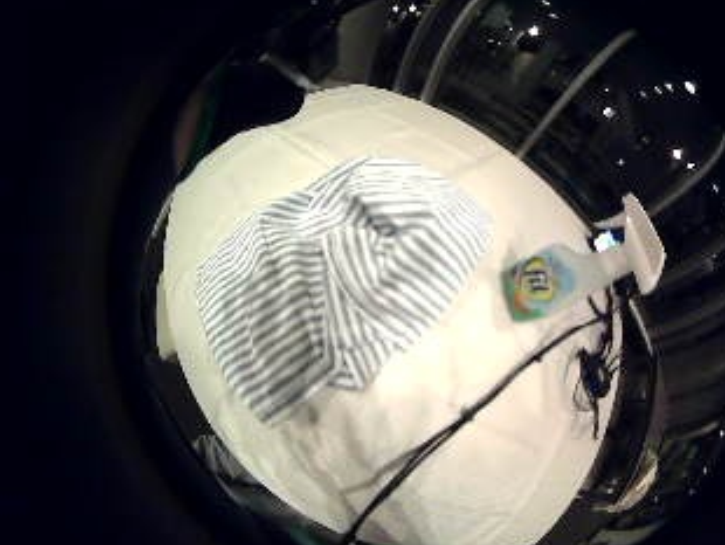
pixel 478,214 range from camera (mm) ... 177
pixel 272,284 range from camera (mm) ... 178
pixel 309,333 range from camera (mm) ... 170
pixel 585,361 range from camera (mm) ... 132
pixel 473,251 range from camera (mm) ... 163
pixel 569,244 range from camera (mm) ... 239
